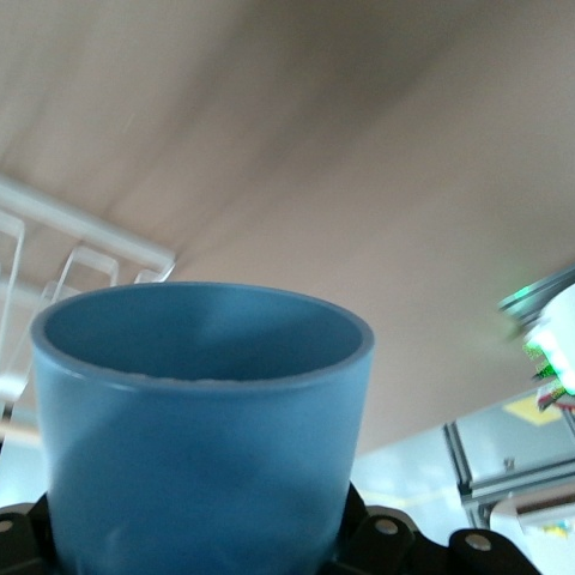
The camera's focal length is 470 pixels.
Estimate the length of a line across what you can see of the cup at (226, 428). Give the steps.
Actual span ≈ 6.6 cm
Edges: (41, 428), (359, 428)
Apparent span = 359 - 41 = 318 px
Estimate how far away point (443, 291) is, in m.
0.497
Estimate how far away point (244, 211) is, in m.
0.399
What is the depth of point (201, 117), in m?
0.329
